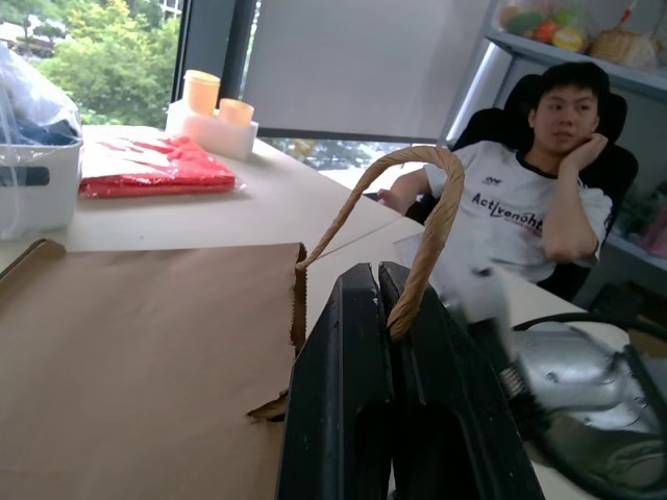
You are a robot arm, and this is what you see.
[request] distance pixel (638, 376) and pixel (230, 66)
(A) 0.995m (B) 0.589m
[reply] (A) 0.995m
[request] From the camera's point of view, is pixel (370, 298) more than 0.036m away?
(A) Yes (B) No
[reply] (A) Yes
[request] What's the range from the camera to pixel (17, 155)?
(A) 0.753m (B) 0.335m (C) 0.502m
[reply] (B) 0.335m
[request] Camera distance of pixel (587, 394)?
(A) 0.050m (B) 0.216m (C) 0.104m (D) 0.024m
[reply] (B) 0.216m
[request] closest to cam between pixel (561, 126) and pixel (638, 376)?
(A) pixel (561, 126) (B) pixel (638, 376)
[reply] (B) pixel (638, 376)
[request] How far does pixel (230, 66) lie from the point of view of this shot?
(A) 0.669m (B) 0.973m
[reply] (B) 0.973m
